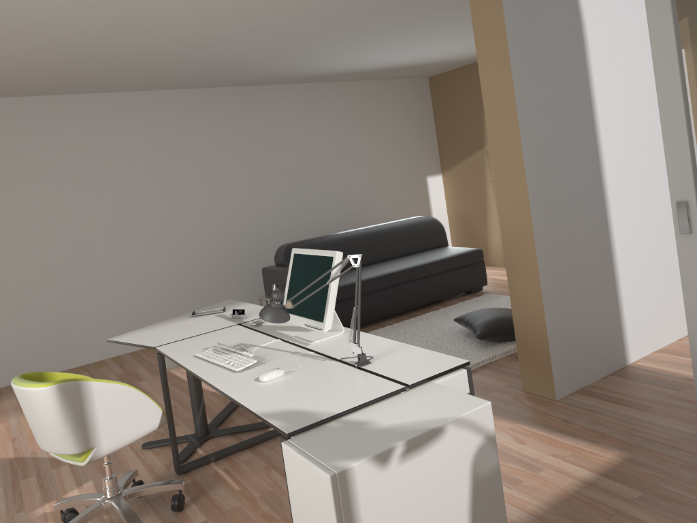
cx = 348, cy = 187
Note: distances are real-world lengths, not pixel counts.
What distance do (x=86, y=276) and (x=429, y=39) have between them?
405 cm

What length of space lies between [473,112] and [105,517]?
241 inches

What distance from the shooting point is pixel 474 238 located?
7999 millimetres

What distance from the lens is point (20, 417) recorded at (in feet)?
14.9

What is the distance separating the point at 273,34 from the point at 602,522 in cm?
375

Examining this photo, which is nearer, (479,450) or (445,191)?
(479,450)

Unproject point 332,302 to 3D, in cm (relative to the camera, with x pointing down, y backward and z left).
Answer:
(53, -279, 7)

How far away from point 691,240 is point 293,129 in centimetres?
500

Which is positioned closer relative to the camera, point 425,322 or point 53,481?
point 53,481

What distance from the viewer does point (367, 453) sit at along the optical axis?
68.2 inches

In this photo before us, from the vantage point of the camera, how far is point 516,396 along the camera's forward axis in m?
3.62

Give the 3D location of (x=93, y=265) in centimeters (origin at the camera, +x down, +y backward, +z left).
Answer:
(77, -590, 251)

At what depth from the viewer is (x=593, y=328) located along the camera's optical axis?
370cm

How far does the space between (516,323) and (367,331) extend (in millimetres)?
2110

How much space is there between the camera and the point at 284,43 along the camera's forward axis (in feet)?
16.5

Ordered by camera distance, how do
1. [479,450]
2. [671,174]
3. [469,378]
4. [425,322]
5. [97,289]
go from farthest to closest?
[97,289] > [425,322] > [671,174] > [469,378] > [479,450]

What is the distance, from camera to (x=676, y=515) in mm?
2307

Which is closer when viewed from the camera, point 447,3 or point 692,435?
point 692,435

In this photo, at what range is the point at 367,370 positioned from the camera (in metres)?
2.40

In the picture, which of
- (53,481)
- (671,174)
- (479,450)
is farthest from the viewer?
(53,481)

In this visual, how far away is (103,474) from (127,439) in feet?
3.08

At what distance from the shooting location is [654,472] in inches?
103

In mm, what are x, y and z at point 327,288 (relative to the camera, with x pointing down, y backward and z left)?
(477, -2829, 101)
